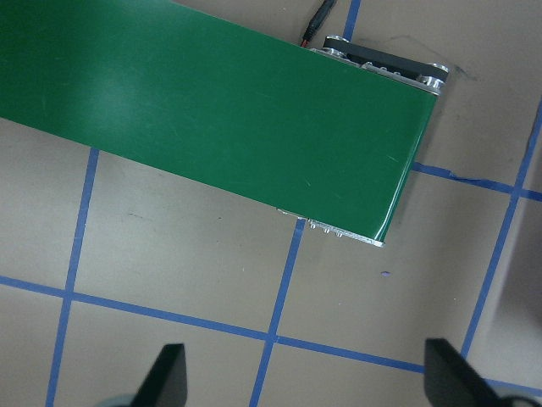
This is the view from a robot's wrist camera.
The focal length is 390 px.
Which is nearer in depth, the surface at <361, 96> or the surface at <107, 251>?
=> The surface at <361, 96>.
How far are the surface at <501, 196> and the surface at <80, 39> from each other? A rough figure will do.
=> 49 centimeters.
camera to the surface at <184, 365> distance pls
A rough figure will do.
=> 15 centimeters.
